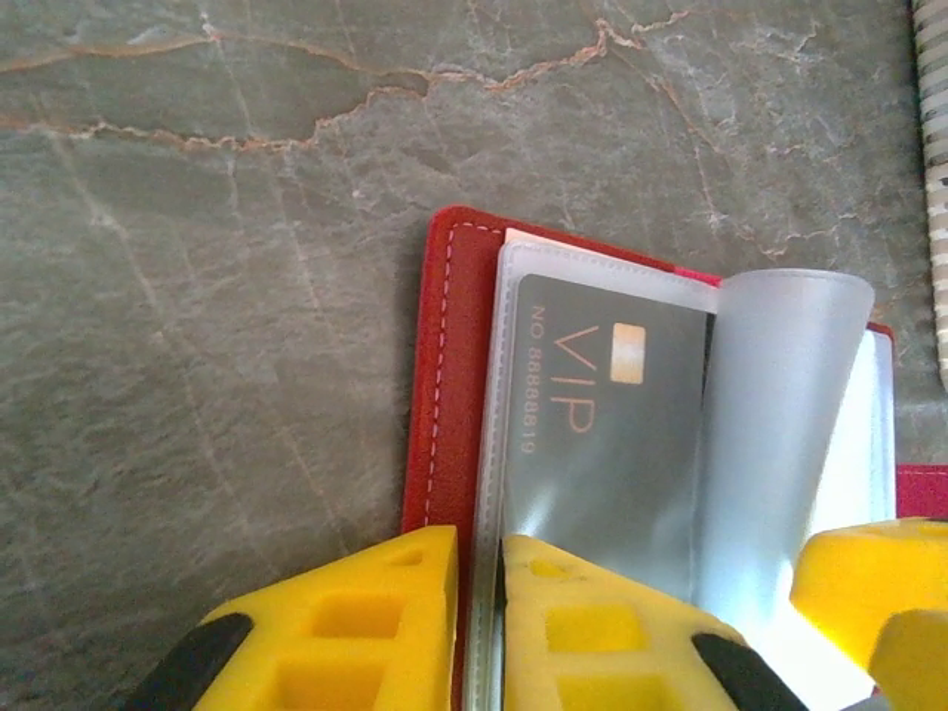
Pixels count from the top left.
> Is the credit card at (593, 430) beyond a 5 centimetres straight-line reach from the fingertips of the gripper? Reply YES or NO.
NO
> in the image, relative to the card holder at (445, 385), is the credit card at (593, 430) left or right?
right
